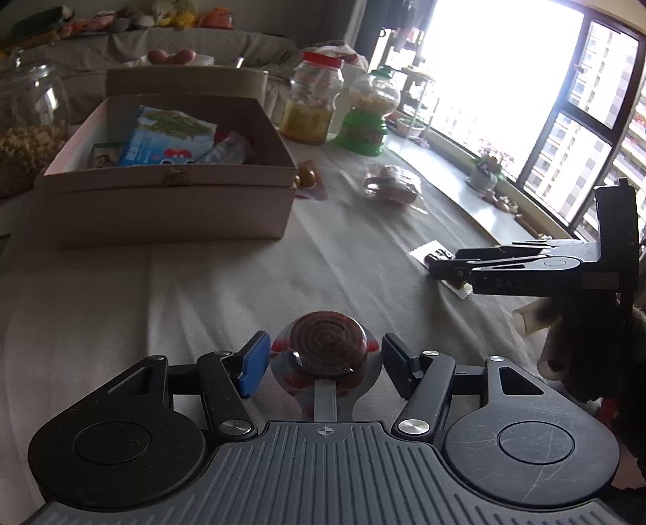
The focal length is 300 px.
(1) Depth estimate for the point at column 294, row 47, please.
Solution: I'd estimate 66.6 inches.
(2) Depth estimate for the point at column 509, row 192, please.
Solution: I'd estimate 96.6 inches.
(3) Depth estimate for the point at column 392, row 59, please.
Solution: I'd estimate 119.7 inches.
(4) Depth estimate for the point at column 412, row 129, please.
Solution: I'd estimate 126.4 inches.
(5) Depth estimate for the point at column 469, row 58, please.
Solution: I'd estimate 92.1 inches.
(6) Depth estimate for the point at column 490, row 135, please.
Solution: I'd estimate 101.7 inches.
